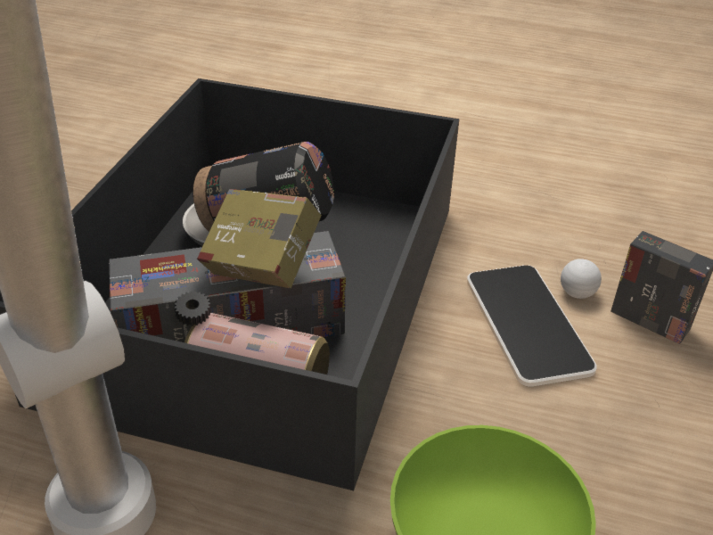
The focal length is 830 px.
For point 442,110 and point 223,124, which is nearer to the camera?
point 223,124

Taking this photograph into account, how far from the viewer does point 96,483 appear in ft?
1.886

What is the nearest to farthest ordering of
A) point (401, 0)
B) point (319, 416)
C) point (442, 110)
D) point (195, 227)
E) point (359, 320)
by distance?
1. point (319, 416)
2. point (359, 320)
3. point (195, 227)
4. point (442, 110)
5. point (401, 0)

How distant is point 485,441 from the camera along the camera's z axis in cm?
65.9

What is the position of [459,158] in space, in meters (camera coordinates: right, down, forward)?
(0.130, -0.138, 1.045)

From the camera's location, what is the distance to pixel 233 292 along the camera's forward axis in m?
0.723

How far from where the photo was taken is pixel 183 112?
2.968 ft

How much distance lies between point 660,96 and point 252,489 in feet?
2.800

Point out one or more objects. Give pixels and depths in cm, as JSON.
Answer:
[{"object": "ball", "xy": [580, 278], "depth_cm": 81.5}, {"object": "box", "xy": [259, 237], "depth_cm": 70.1}, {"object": "gear", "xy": [192, 302], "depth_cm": 69.4}]

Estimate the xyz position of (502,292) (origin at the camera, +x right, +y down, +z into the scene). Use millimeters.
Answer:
(147, 26, 833)

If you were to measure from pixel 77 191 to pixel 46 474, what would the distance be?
40.8 cm

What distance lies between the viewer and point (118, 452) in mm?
584

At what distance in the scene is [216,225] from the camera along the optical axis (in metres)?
0.728

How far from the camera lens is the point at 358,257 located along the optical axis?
0.880 m

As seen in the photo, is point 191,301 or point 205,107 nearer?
point 191,301

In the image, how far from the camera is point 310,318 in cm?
76.5

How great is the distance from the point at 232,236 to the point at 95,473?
0.233 metres

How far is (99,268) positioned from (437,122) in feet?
1.239
